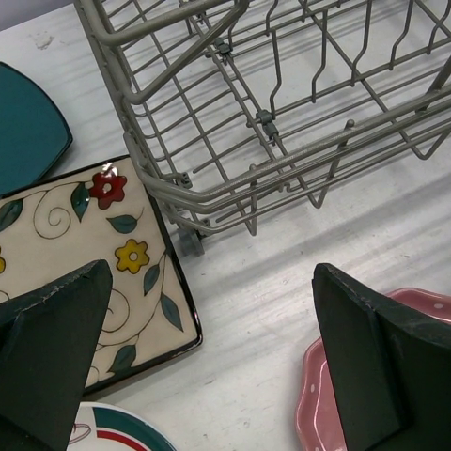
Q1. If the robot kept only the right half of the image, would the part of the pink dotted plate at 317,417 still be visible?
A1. Yes

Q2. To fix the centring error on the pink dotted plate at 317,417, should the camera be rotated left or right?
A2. Right

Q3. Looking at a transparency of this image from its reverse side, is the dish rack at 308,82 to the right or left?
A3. Left

